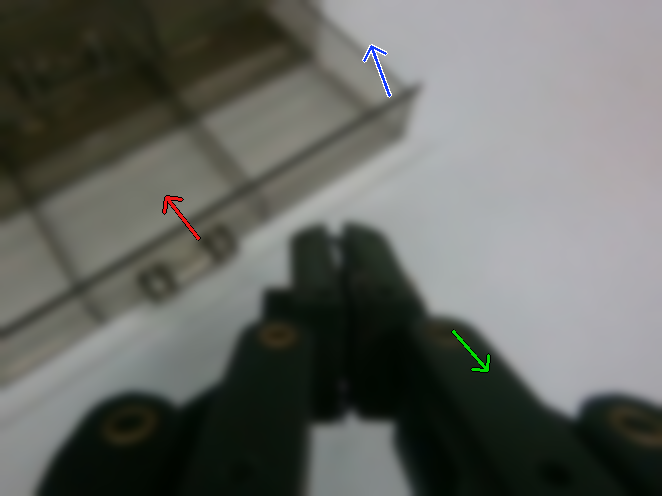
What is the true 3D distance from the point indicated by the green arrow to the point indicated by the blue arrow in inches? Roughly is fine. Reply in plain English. Going straight from the point indicated by the green arrow to the point indicated by the blue arrow covers 8 inches.
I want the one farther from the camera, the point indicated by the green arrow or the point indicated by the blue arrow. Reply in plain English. Seen from the camera, of the point indicated by the green arrow and the point indicated by the blue arrow the further one is the point indicated by the blue arrow.
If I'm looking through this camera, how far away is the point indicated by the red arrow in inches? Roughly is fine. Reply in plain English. Along the camera's viewing axis, the point indicated by the red arrow is 7 inches out.
